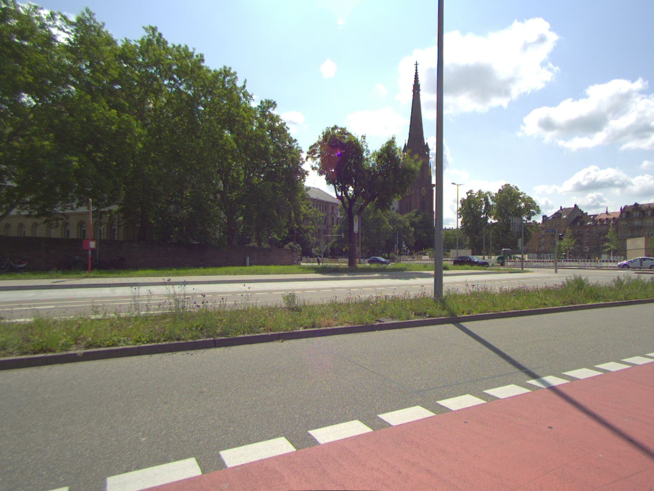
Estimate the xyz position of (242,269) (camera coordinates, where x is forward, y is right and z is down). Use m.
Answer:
(22.91, -4.78, 1.32)

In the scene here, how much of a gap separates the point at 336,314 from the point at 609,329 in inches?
203

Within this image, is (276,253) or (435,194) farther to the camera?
(276,253)

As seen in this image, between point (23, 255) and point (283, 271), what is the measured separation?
1863 cm

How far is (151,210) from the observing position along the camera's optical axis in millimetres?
33176

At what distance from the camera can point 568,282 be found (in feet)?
41.5

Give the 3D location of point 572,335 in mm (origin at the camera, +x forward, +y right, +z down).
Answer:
(6873, 4261, 1498)

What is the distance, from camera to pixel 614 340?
654cm

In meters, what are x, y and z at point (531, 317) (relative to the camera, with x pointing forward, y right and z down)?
(8.66, 4.47, 1.51)

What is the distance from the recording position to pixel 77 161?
24.5 metres

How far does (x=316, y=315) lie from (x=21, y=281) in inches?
569

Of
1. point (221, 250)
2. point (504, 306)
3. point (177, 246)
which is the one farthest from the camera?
point (221, 250)

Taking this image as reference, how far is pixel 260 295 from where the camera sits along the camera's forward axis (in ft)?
42.1

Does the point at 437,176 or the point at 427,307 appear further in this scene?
the point at 437,176

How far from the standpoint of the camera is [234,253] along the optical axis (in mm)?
44796

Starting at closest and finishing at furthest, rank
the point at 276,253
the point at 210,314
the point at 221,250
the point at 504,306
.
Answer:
the point at 210,314
the point at 504,306
the point at 221,250
the point at 276,253

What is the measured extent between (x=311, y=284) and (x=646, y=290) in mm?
12321

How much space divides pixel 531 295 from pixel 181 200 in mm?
33742

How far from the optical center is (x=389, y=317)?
25.0ft

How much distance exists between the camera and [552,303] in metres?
9.96

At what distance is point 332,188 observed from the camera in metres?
31.9

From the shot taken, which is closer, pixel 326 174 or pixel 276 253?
pixel 326 174

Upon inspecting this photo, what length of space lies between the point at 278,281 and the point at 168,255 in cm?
2140
